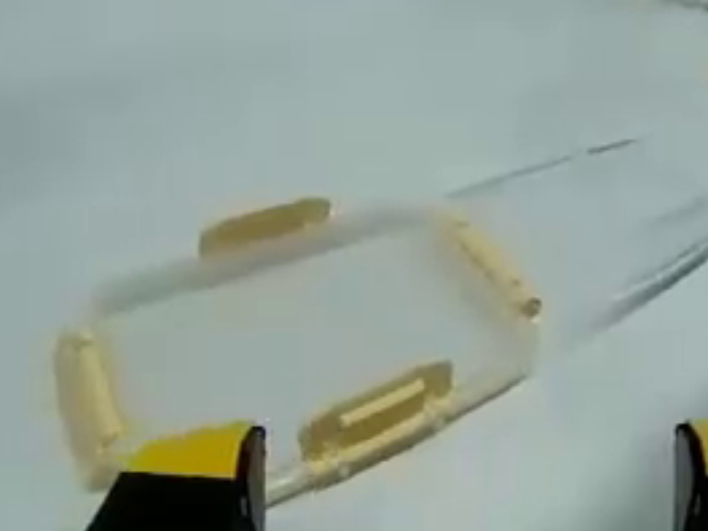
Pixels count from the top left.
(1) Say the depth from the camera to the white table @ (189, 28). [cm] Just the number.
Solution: 41.3
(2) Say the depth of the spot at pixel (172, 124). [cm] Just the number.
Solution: 32.3
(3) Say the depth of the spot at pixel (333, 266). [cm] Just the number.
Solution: 26.3
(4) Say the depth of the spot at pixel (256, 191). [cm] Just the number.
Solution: 29.2
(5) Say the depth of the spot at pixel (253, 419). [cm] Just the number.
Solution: 20.6
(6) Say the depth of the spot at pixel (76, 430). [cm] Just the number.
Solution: 19.1
